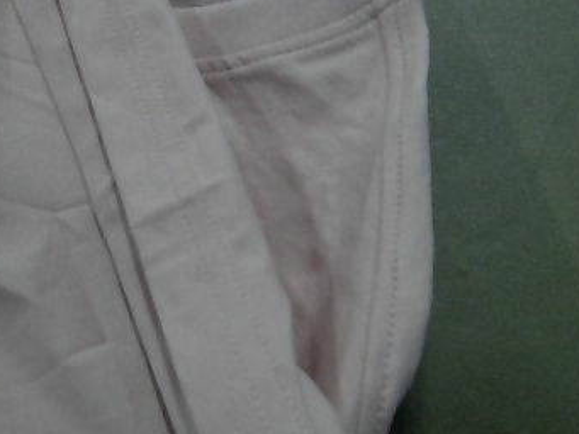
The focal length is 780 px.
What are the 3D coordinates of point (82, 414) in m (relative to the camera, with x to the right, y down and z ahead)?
(-0.053, 0.051, 0.200)

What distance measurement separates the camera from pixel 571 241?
0.690 feet

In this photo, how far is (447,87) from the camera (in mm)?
220

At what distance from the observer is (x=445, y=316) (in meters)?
0.21

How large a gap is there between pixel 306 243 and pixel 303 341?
2.7 cm

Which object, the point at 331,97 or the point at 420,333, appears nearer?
the point at 420,333

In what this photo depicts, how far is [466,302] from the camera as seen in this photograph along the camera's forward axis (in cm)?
20.8

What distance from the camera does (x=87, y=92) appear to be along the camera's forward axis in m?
0.22

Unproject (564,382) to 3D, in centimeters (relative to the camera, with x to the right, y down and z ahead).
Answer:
(6.6, 4.0, 20.3)

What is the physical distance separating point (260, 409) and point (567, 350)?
0.264ft

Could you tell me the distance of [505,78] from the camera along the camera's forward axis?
0.22 metres

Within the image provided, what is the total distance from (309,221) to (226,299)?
34mm

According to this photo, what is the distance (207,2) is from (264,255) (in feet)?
0.26

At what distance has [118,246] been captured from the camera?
209mm

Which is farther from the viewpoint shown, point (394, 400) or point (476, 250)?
point (476, 250)

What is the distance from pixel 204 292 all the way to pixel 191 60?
0.07 m

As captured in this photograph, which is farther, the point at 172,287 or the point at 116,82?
the point at 116,82

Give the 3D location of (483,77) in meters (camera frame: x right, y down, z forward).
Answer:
(0.052, -0.038, 0.220)

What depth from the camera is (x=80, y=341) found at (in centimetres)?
20.5

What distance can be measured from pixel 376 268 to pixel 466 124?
50 mm

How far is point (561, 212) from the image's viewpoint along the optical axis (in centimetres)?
21.2
